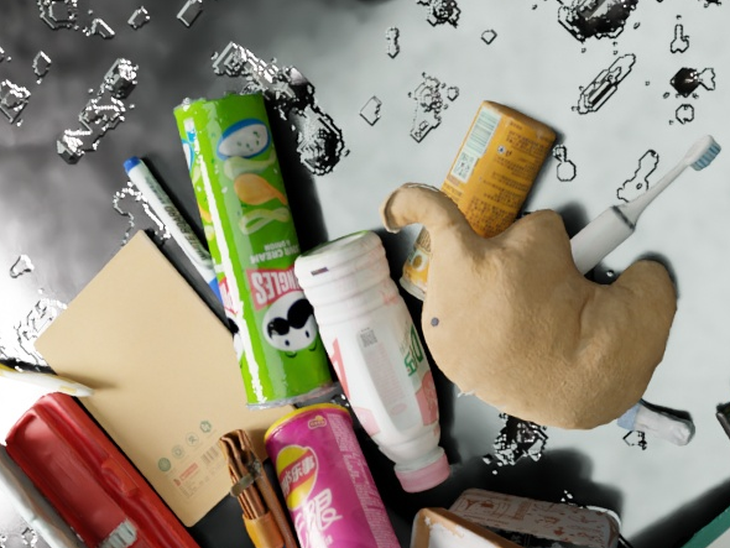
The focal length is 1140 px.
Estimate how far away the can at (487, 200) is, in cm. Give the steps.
Edge pixels: (515, 110), (419, 300)
Real size across the view: about 15.3 cm
Apparent size = sqrt((515 - 419)^2 + (300 - 110)^2) = 213 px
Depth = focal length * real size / apparent size = 1140 * 15.3 / 213 = 81.9 cm
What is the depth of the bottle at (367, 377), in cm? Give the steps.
Edge pixels: (330, 241), (431, 488)
Real size across the view: about 19.9 cm
Apparent size = sqrt((431 - 330)^2 + (488 - 241)^2) = 267 px
Depth = focal length * real size / apparent size = 1140 * 19.9 / 267 = 85.0 cm
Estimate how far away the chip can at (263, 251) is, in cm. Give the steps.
Edge pixels: (217, 98), (294, 405)
Real size across the view: about 24.0 cm
Apparent size = sqrt((294 - 217)^2 + (405 - 98)^2) = 317 px
Depth = focal length * real size / apparent size = 1140 * 24.0 / 317 = 86.3 cm
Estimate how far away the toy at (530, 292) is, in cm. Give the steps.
Edge pixels: (382, 221), (665, 352)
Real size across the view: about 21.4 cm
Apparent size = sqrt((665 - 382)^2 + (352 - 221)^2) = 312 px
Depth = focal length * real size / apparent size = 1140 * 21.4 / 312 = 78.2 cm
